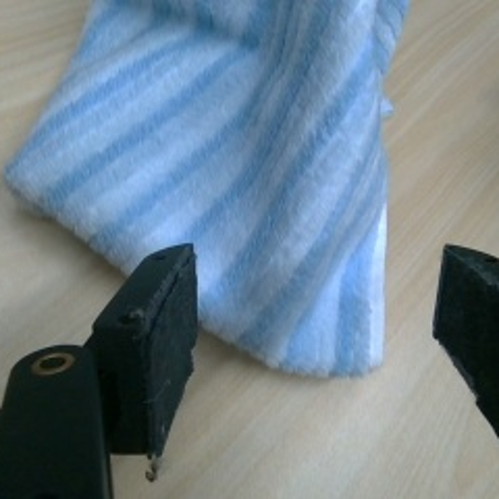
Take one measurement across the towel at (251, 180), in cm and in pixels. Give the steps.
Real size ≈ 12.4 cm
Edges: (11, 163), (385, 190)
Apparent size = √((385 − 11)² + (190 − 163)²) = 375 px
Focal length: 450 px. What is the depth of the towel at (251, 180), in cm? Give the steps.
Depth = focal length × real size / apparent size = 450 × 12.4 / 375 = 14.9 cm
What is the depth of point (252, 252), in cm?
14.5
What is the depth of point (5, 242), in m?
0.15
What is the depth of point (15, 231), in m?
0.15
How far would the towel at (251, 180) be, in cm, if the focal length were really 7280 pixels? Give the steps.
Depth = focal length × real size / apparent size = 7280 × 12.4 / 375 = 240.7 cm
